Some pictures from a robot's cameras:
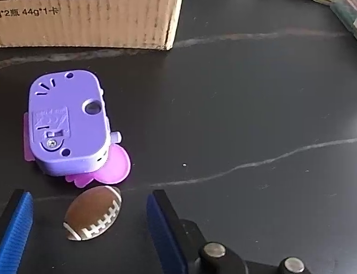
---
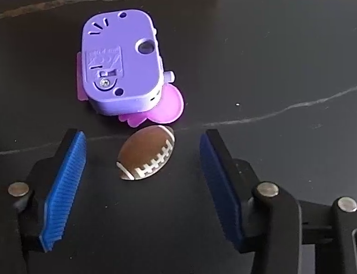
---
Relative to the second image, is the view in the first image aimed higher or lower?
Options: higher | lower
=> higher
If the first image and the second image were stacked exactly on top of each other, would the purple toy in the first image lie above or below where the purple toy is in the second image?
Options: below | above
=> below
